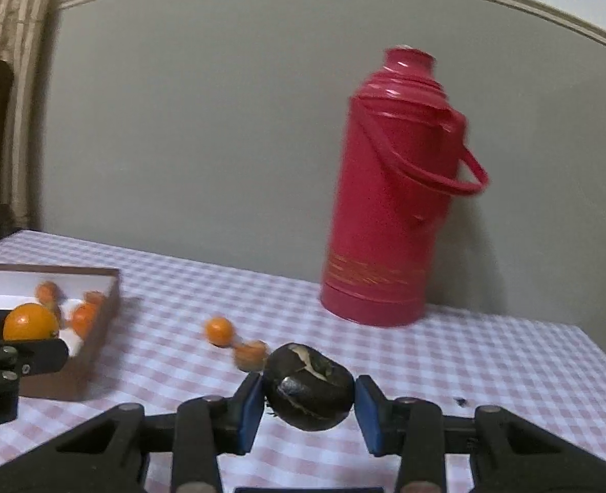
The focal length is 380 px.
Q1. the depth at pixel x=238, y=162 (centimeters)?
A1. Roughly 64.2 cm from the viewpoint.

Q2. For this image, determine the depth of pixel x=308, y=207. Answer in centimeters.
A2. I'd say 63.5 cm.

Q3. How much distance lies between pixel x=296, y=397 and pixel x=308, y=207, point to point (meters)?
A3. Straight line: 0.521 m.

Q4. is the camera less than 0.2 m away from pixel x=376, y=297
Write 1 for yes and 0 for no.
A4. 0

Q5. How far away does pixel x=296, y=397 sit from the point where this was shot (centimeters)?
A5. That's 12.8 cm.

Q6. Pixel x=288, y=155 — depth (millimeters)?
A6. Roughly 624 mm.

